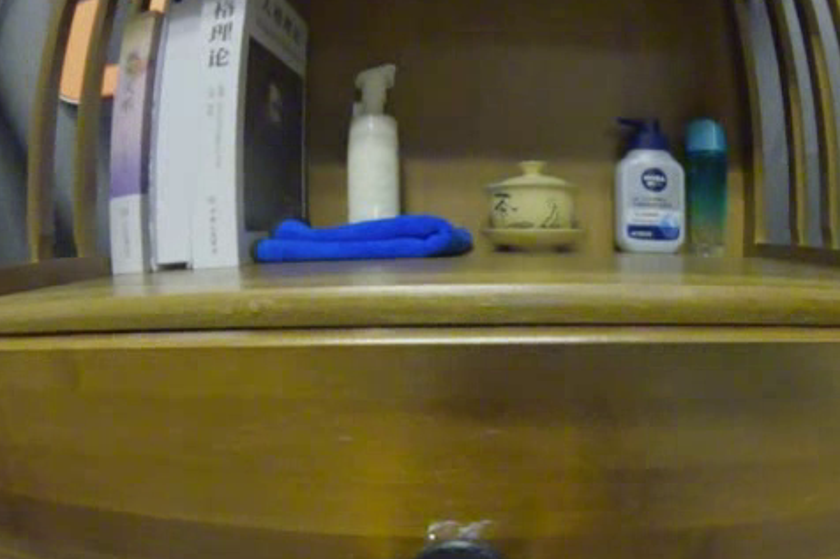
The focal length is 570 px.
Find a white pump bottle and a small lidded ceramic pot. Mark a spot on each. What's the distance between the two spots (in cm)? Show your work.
White pump bottle: at (646, 189), depth ≈ 44.6 cm
Small lidded ceramic pot: at (532, 203), depth ≈ 42.1 cm
Gap across the image ≈ 10.6 cm
Depth gap = 44.6 − 42.1 = 2.5 cm
Straight-line distance = √(gap across the image² + depth gap²) = √(10.6² + 2.5²) = 10.9 cm
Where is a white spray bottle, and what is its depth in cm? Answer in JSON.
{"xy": [375, 150], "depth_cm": 44.1}
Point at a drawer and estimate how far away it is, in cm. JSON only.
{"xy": [470, 462], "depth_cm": 13.4}
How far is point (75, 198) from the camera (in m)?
0.309
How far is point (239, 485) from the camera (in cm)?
13.7
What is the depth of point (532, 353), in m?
0.127
